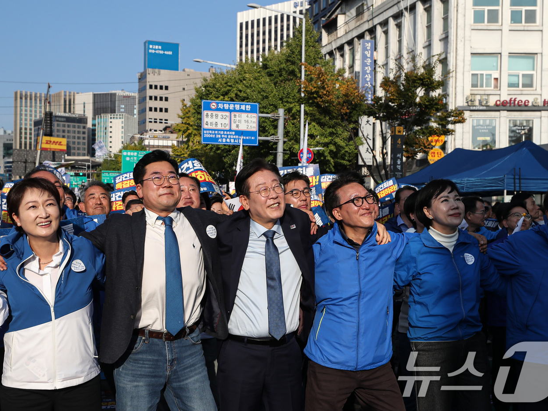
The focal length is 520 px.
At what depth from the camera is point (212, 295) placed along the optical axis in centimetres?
352

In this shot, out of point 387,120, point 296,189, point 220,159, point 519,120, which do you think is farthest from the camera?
point 220,159

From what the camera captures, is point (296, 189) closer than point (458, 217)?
No

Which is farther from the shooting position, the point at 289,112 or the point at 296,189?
the point at 289,112

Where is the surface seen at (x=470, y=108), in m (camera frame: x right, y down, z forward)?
(9.76, -4.83, 25.91)

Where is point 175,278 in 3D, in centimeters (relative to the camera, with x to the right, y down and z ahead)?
(-63, 47, 333)

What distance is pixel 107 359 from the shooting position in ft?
10.4

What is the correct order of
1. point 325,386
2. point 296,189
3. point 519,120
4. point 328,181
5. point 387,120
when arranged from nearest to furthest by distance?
point 325,386 < point 296,189 < point 328,181 < point 387,120 < point 519,120

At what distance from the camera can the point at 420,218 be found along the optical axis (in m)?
4.08

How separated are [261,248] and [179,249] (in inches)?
22.3

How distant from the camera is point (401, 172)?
65.0 ft

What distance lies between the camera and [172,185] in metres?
3.58

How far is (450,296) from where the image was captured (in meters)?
3.79

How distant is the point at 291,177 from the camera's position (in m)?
5.84

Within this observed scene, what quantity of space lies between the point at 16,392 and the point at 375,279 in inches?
92.7

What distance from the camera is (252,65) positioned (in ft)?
113

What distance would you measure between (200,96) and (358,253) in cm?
3673

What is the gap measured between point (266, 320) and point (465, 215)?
13.3ft

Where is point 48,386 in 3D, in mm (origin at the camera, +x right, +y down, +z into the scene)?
(-1334, 1072, 3039)

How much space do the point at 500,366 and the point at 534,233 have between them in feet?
4.43

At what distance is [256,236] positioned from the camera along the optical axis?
145 inches

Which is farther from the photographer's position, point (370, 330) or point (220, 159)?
point (220, 159)

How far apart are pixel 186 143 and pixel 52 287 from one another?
1769 inches
